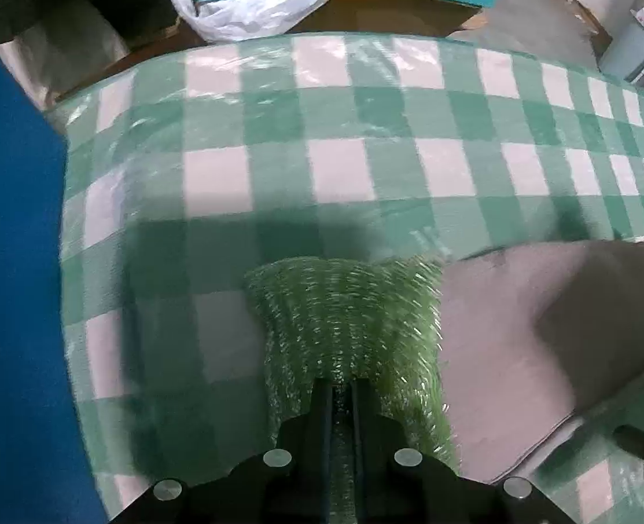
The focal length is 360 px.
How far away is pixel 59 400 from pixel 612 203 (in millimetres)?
355

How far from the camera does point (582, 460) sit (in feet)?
0.460

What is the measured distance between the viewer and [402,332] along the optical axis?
123 millimetres

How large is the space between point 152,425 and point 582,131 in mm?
323

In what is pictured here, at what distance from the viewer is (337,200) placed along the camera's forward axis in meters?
0.164

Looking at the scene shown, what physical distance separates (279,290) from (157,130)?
10.3 cm

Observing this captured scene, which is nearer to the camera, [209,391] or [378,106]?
[209,391]

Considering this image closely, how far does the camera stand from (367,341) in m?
0.124

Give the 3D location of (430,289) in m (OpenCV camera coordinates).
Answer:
(0.041, 0.010, 0.131)

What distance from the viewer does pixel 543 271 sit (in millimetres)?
135

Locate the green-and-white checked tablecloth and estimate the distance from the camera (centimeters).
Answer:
(373, 167), 17.1 centimeters

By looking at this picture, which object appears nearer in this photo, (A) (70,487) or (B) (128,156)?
(A) (70,487)

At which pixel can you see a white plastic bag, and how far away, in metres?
[246,10], 0.283 metres

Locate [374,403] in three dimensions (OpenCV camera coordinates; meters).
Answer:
(0.015, 0.042, 0.098)

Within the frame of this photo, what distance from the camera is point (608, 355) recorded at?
4.90 inches

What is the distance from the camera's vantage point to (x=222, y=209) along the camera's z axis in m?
0.151

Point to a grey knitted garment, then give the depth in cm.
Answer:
[541, 323], 13.1 cm

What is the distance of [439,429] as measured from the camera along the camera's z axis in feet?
0.395

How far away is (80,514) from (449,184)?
237mm

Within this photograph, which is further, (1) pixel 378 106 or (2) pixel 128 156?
(1) pixel 378 106
